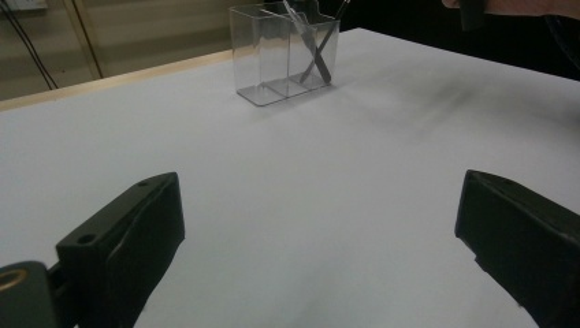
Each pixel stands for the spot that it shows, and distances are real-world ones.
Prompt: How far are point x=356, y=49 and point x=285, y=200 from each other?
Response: 0.415 meters

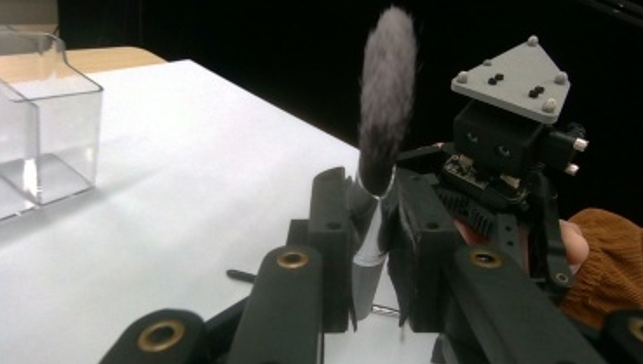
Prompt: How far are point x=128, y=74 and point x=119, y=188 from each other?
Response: 0.232 meters

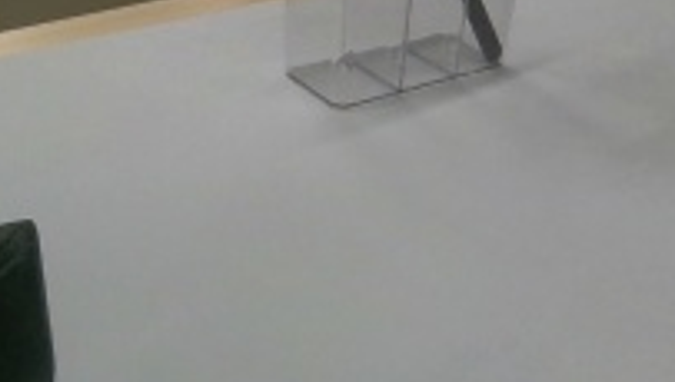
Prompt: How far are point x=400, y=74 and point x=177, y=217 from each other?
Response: 0.161 meters

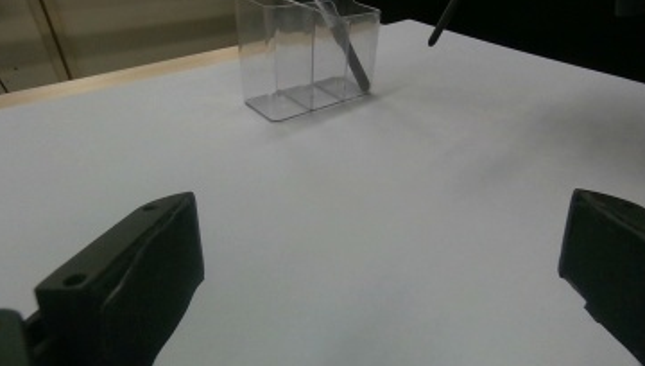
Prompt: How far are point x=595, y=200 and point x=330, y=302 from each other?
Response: 0.148 meters

